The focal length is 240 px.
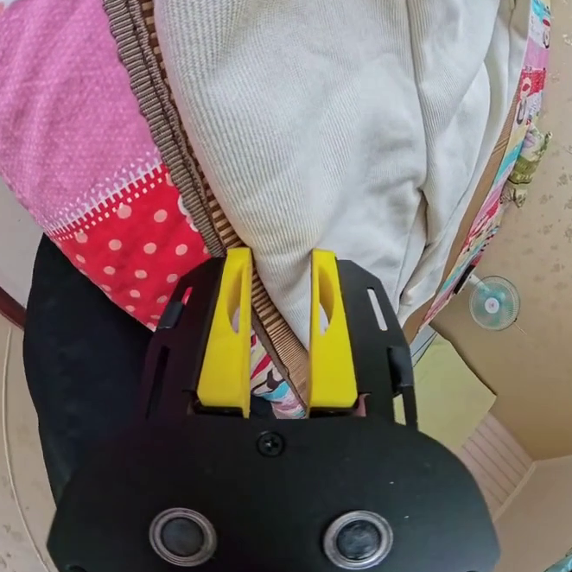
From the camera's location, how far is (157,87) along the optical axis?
0.228 feet

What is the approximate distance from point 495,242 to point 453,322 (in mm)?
901

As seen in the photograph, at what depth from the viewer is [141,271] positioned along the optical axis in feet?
0.409

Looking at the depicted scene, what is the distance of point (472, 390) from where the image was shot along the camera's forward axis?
5.725 feet

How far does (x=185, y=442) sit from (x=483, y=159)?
0.365m

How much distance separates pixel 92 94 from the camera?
5.6 centimetres

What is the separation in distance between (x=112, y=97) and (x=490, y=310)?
5.367 ft

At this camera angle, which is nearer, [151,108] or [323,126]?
[151,108]

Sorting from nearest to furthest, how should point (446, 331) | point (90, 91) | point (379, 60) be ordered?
1. point (90, 91)
2. point (379, 60)
3. point (446, 331)

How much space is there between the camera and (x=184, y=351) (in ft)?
0.246

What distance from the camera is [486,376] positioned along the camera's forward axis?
170.6cm

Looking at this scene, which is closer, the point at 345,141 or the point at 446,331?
the point at 345,141

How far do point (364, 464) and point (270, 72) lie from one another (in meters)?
0.128

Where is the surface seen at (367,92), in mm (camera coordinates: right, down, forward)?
(48, -109, 106)

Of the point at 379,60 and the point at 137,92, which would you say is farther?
the point at 379,60

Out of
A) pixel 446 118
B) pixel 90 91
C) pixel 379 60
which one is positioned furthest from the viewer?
pixel 446 118

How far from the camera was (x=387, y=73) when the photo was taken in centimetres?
10.4

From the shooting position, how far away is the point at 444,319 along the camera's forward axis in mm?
1831

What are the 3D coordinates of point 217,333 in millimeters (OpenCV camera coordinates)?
(-23, 17, 81)

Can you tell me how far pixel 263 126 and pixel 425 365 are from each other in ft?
7.531

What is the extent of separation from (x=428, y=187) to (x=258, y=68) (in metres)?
0.202

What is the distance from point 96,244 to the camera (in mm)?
101

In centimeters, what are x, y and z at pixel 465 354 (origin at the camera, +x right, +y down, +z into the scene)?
(161.3, 66.5, 183.8)
